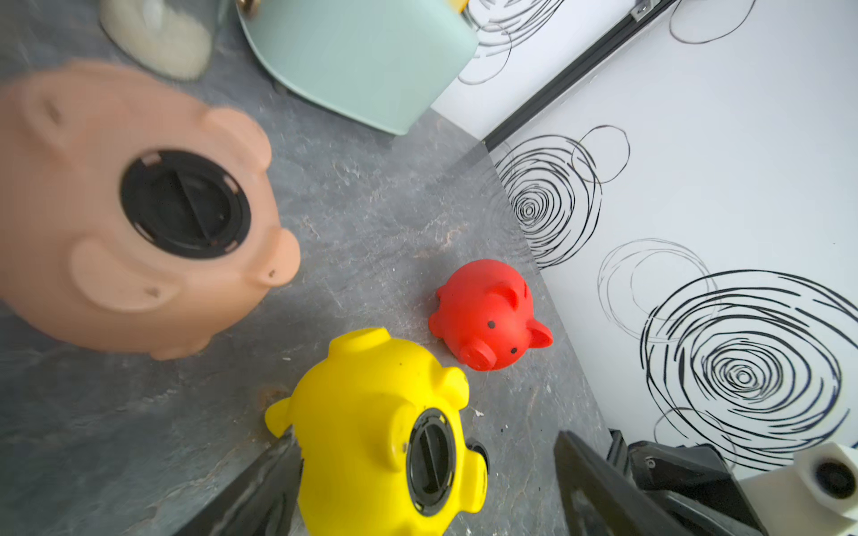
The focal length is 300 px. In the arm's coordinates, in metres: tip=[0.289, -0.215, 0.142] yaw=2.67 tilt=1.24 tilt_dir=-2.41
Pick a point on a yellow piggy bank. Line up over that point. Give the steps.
Yellow piggy bank: at (394, 473)
Going straight down, the gripper lands at: (249, 467)
Offset right in the image ≈ 0.029 m
Offset up in the image ≈ -0.006 m
Image right, in the arm's axes = (cos(yaw), sin(yaw)) = (cos(2.67), sin(2.67)) = (-0.891, 0.454)
Image up, in the arm's axes = (-sin(yaw), cos(yaw)) = (-0.454, -0.891)
Move = offset right × image right + offset up × image up = 0.029 × (-0.891, 0.454) + (-0.006) × (-0.454, -0.891) = (-0.023, 0.019) m
New position = tip + move = (0.289, -0.215) + (-0.023, 0.019) = (0.266, -0.196) m
Length of the move = √((-0.023)² + 0.019²) = 0.030 m
Lined up to begin with (within 0.02 m)? 0.030 ≥ 0.02, so no
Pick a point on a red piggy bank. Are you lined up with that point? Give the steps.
Red piggy bank: at (487, 326)
Going straight down, the gripper lands at: (249, 467)
Offset right in the image ≈ 0.154 m
Offset up in the image ≈ 0.110 m
Image right, in the arm's axes = (cos(yaw), sin(yaw)) = (cos(2.67), sin(2.67)) = (-0.891, 0.454)
Image up, in the arm's axes = (-sin(yaw), cos(yaw)) = (-0.454, -0.891)
Move = offset right × image right + offset up × image up = 0.154 × (-0.891, 0.454) + 0.110 × (-0.454, -0.891) = (-0.187, -0.028) m
New position = tip + move = (0.289, -0.215) + (-0.187, -0.028) = (0.102, -0.243) m
Length of the move = √((-0.187)² + (-0.028)²) = 0.189 m
Lined up (within 0.02 m)? 0.189 ≥ 0.02, so no
